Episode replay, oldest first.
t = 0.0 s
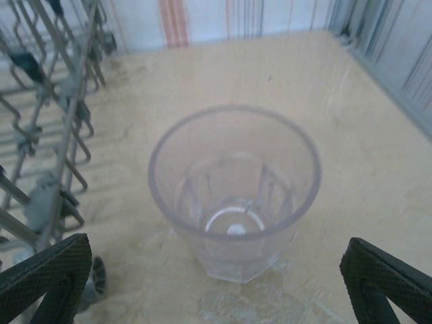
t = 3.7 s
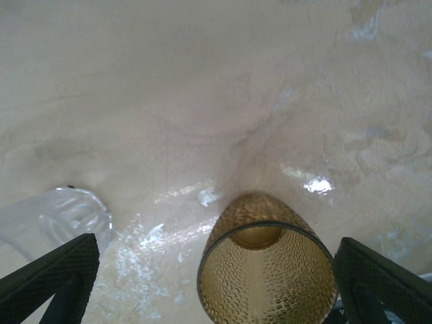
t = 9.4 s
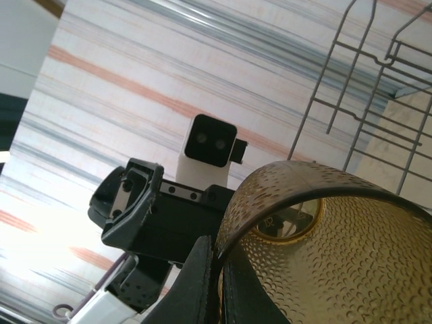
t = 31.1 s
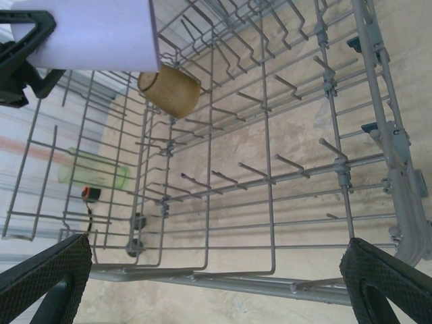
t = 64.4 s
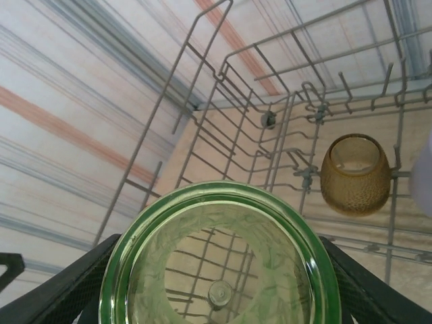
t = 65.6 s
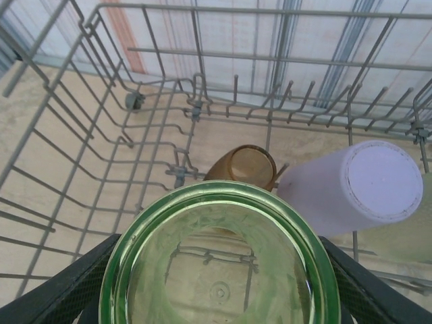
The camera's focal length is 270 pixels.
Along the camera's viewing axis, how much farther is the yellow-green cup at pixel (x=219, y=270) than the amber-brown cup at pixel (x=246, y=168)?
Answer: 8.1 cm
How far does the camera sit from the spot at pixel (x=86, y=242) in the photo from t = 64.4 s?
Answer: 66.4 cm
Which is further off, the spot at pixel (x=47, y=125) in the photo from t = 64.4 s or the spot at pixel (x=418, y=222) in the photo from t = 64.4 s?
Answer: The spot at pixel (x=47, y=125) in the photo from t = 64.4 s
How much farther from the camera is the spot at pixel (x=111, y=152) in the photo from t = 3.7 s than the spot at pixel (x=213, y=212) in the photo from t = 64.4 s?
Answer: 11.2 cm
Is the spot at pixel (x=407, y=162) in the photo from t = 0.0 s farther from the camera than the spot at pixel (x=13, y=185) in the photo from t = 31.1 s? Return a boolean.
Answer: False
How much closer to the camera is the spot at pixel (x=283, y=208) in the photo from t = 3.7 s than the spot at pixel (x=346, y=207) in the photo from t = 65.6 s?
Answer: 3.5 cm
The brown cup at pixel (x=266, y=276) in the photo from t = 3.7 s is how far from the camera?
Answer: 19.0 cm
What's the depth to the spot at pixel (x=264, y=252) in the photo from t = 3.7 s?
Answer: 21.3 cm
